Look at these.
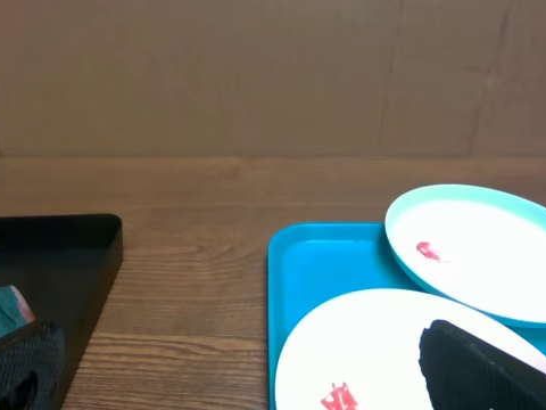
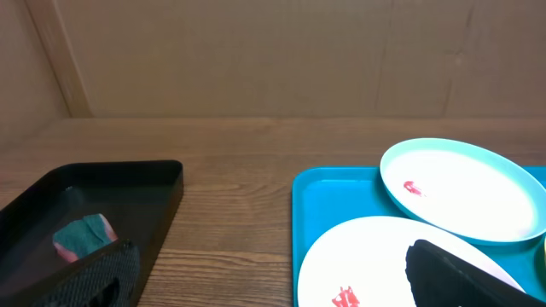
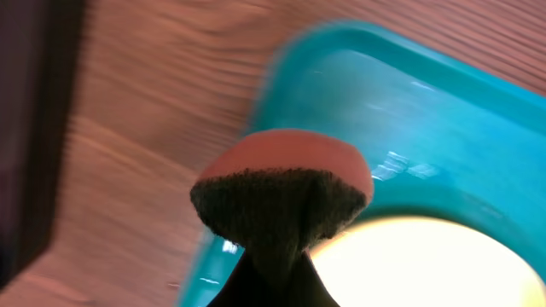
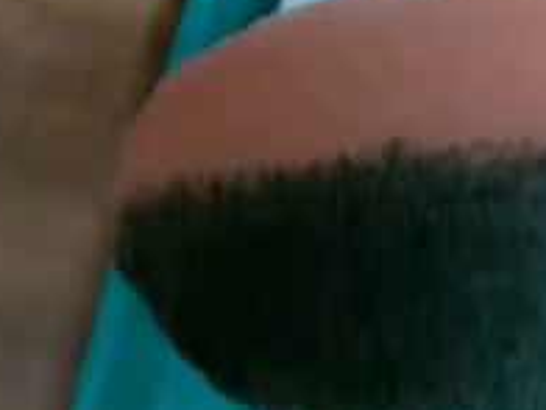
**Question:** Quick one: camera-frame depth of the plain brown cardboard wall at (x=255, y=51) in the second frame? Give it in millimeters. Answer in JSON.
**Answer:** {"estimate_mm": 561}

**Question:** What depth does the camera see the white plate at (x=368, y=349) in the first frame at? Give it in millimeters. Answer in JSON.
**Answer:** {"estimate_mm": 287}

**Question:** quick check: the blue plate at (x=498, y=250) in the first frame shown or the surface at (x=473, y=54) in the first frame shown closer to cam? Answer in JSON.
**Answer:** {"estimate": "blue plate at (x=498, y=250) in the first frame shown"}

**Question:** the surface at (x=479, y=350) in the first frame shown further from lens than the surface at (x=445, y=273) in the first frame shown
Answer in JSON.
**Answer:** {"estimate": false}

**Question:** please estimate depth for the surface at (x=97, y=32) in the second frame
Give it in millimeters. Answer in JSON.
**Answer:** {"estimate_mm": 569}

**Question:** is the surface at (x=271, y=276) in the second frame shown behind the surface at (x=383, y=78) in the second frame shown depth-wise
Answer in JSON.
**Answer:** {"estimate": false}

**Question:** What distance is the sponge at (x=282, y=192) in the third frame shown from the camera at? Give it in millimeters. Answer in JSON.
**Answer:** {"estimate_mm": 78}

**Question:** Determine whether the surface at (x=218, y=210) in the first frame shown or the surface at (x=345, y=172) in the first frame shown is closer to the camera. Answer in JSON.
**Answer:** {"estimate": "surface at (x=218, y=210) in the first frame shown"}

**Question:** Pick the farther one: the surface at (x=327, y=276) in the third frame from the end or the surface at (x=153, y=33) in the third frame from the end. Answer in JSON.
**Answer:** {"estimate": "surface at (x=153, y=33) in the third frame from the end"}

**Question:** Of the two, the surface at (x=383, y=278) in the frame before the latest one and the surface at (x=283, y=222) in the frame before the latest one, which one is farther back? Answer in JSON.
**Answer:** {"estimate": "surface at (x=383, y=278) in the frame before the latest one"}

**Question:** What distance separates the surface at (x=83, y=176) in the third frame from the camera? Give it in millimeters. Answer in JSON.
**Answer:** {"estimate_mm": 226}

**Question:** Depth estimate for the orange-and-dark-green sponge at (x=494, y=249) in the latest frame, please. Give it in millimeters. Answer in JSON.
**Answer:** {"estimate_mm": 56}

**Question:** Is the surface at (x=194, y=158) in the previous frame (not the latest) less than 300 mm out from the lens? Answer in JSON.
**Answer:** {"estimate": true}

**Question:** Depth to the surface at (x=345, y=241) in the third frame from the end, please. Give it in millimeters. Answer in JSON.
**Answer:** {"estimate_mm": 292}

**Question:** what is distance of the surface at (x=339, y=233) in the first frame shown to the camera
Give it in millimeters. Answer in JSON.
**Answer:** {"estimate_mm": 406}

